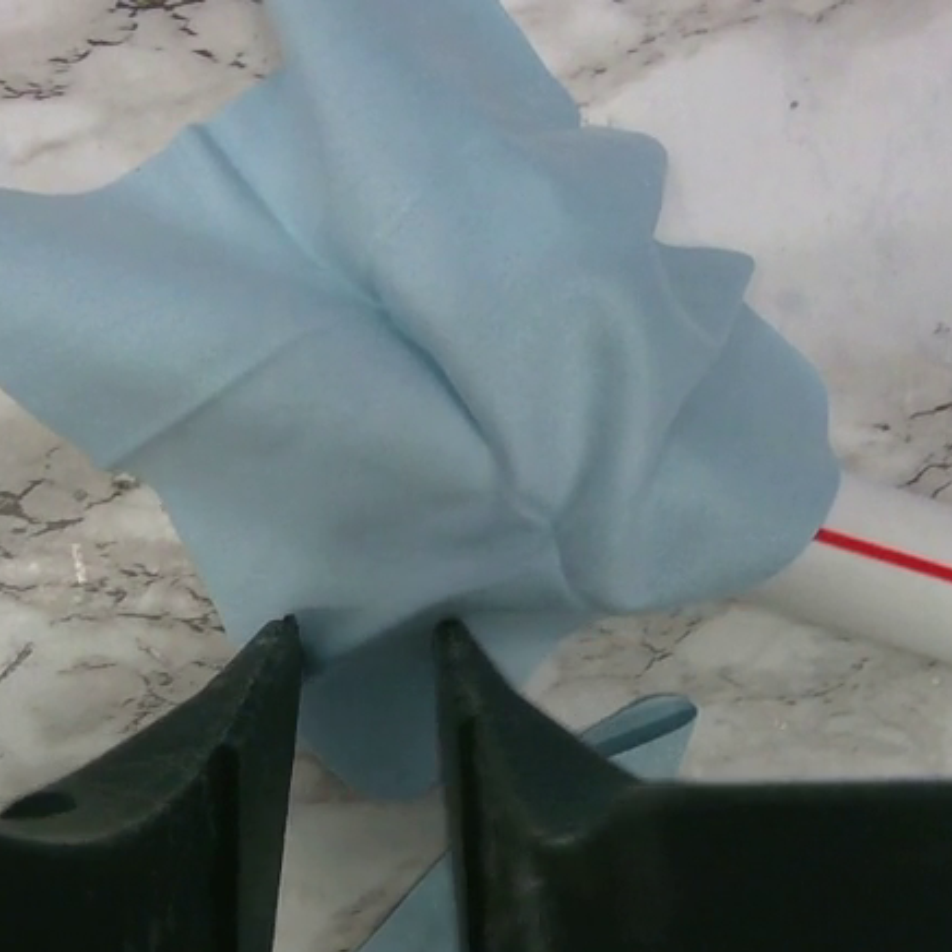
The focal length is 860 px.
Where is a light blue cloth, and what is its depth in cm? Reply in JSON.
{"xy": [407, 365], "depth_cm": 12.7}
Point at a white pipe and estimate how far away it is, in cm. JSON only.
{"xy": [911, 573], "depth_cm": 13.0}
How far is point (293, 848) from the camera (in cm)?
15.5
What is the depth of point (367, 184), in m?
0.127
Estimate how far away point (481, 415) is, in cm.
12.4
